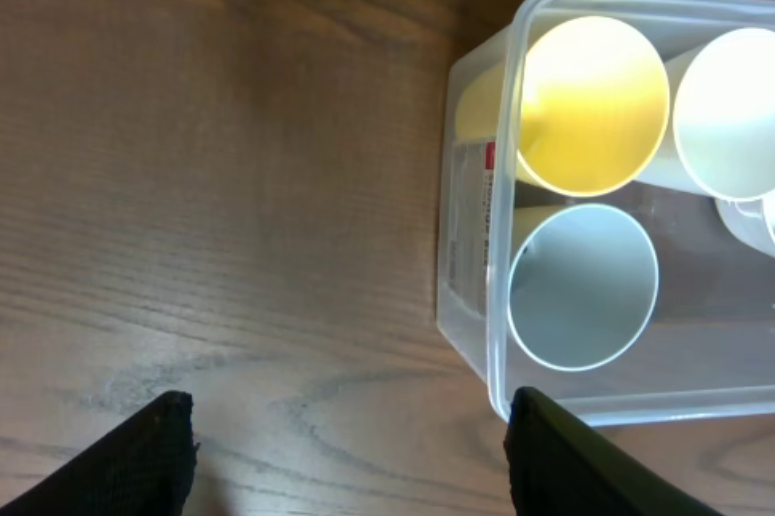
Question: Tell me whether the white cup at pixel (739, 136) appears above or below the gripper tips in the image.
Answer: above

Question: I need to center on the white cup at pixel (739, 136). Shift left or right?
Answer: right

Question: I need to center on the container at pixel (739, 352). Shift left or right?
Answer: right

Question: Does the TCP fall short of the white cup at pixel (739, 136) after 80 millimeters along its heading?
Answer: yes

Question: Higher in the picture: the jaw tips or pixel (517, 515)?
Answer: the jaw tips

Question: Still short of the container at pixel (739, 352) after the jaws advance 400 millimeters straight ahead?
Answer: no

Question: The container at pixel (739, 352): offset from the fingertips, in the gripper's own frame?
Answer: 285 millimeters to the right / 166 millimeters down / 222 millimeters forward

